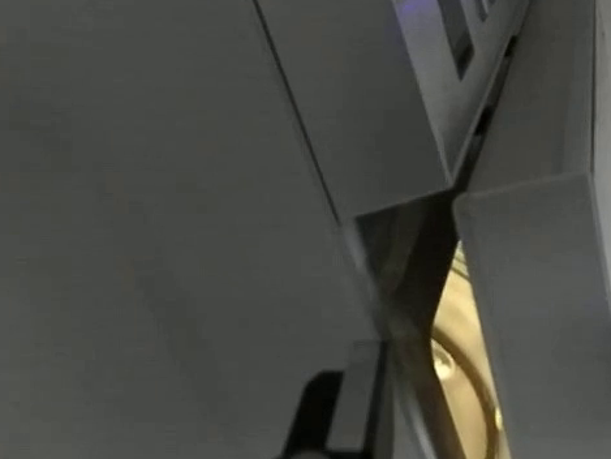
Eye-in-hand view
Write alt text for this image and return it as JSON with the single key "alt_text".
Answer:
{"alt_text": "Close-up of grey panels with a gap revealing a warmly lit yellow interior, with a dark gripper part at the bottom edge"}
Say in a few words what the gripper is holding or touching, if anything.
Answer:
Possibly touching a grey panel's edge; contact unclear
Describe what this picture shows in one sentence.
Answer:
A close-up, tilted view shows large smooth grey panels with a narrow gap between them, through which a brightly lit yellowish interior with a curved rim is visible, and part of a dark gripper at the bottom.
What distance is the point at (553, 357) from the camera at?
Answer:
Close to 172 mm.
